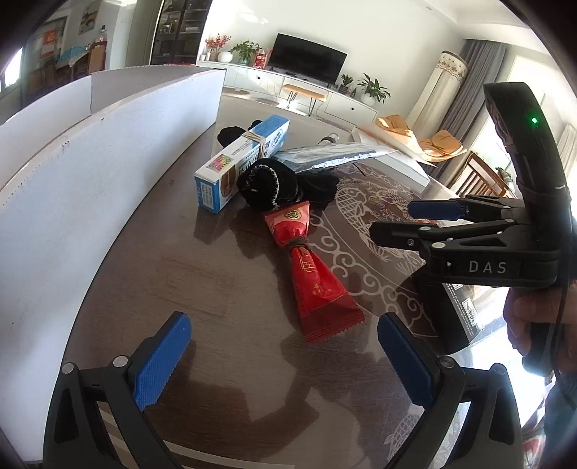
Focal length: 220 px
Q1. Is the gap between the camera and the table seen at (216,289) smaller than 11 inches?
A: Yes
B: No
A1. A

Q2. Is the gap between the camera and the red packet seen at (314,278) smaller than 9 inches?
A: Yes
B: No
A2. A

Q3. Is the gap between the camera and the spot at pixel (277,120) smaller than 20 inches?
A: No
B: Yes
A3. B

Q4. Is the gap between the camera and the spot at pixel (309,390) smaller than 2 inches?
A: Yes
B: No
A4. B

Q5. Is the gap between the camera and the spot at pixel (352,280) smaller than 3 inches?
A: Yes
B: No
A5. B

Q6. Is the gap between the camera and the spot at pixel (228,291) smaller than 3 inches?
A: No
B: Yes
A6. A

